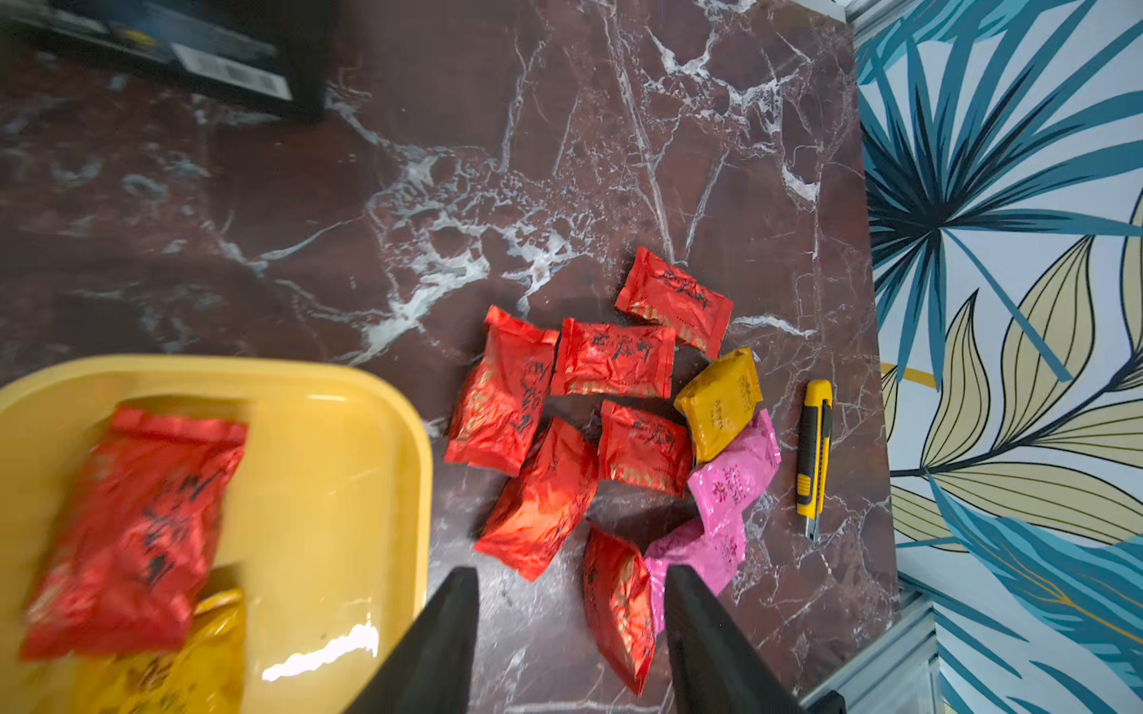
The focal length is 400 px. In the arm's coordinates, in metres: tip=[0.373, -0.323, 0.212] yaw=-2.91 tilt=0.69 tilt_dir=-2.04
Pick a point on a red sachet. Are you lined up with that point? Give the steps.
Red sachet: at (506, 388)
Spot straight below the gripper: (431, 448)
Offset right in the image ~ 0.041 m
Offset up in the image ~ 0.039 m
Image right, in the arm's axes = (cos(yaw), sin(yaw)) = (cos(-2.91), sin(-2.91)) = (-0.973, -0.230)
Image up, in the arm's axes = (-sin(yaw), cos(yaw)) = (0.230, -0.973)
Move = offset right * image right + offset up * image up = 0.041 * (-0.973, -0.230) + 0.039 * (0.230, -0.973) = (-0.031, -0.047) m
Target = tip + move = (0.373, -0.323) + (-0.031, -0.047) = (0.342, -0.370) m
Distance to move = sqrt((-0.031)**2 + (-0.047)**2) = 0.056 m
Lined up (within 0.02 m)? 0.056 >= 0.02, so no
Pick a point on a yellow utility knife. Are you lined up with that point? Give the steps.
Yellow utility knife: at (819, 392)
Spot straight below the gripper: (431, 448)
Offset right in the image ~ 0.389 m
Offset up in the image ~ 0.026 m
Image right, in the arm's axes = (cos(yaw), sin(yaw)) = (cos(-2.91), sin(-2.91)) = (-0.973, -0.230)
Image up, in the arm's axes = (-sin(yaw), cos(yaw)) = (0.230, -0.973)
Move = offset right * image right + offset up * image up = 0.389 * (-0.973, -0.230) + 0.026 * (0.230, -0.973) = (-0.373, -0.115) m
Target = tip + move = (0.373, -0.323) + (-0.373, -0.115) = (0.000, -0.438) m
Distance to move = sqrt((-0.373)**2 + (-0.115)**2) = 0.390 m
Lined up (within 0.02 m)? 0.390 >= 0.02, so no
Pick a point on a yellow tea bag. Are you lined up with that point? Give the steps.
Yellow tea bag: at (720, 397)
Spot straight below the gripper: (431, 448)
Offset right in the image ~ 0.221 m
Offset up in the image ~ 0.028 m
Image right, in the arm's axes = (cos(yaw), sin(yaw)) = (cos(-2.91), sin(-2.91)) = (-0.973, -0.230)
Image up, in the arm's axes = (-sin(yaw), cos(yaw)) = (0.230, -0.973)
Move = offset right * image right + offset up * image up = 0.221 * (-0.973, -0.230) + 0.028 * (0.230, -0.973) = (-0.209, -0.078) m
Target = tip + move = (0.373, -0.323) + (-0.209, -0.078) = (0.164, -0.401) m
Distance to move = sqrt((-0.209)**2 + (-0.078)**2) = 0.223 m
Lined up (within 0.02 m)? 0.223 >= 0.02, so no
